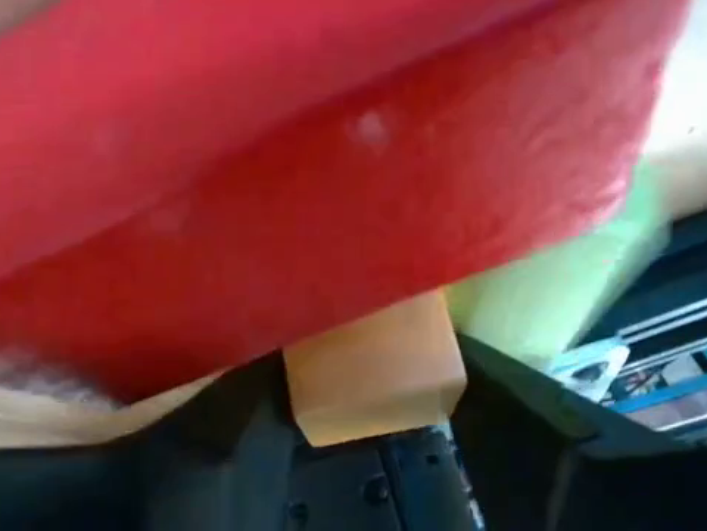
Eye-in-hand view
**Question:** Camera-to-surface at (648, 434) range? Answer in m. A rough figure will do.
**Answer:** 0.06 meters

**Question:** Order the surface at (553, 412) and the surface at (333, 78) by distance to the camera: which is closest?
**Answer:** the surface at (333, 78)

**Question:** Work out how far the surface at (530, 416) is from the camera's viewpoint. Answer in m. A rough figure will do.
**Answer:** 0.07 meters

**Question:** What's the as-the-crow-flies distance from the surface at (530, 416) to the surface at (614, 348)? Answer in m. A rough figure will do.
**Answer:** 0.08 meters

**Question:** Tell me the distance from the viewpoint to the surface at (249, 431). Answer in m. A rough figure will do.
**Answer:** 0.06 meters

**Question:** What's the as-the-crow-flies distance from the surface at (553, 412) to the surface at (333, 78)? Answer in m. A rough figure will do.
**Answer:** 0.05 meters

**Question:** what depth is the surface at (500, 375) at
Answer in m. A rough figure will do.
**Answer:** 0.08 meters

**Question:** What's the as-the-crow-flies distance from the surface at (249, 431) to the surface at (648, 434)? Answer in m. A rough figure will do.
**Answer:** 0.05 meters

